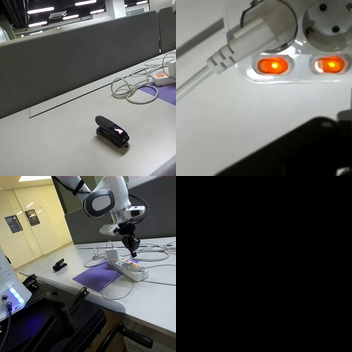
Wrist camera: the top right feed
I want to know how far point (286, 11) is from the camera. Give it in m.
0.180 metres
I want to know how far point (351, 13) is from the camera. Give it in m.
0.188 metres
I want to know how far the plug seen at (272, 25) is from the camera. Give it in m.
0.173 metres
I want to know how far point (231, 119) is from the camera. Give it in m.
0.283 metres
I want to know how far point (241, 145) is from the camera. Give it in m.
0.297 metres
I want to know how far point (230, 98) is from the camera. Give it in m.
0.272 metres
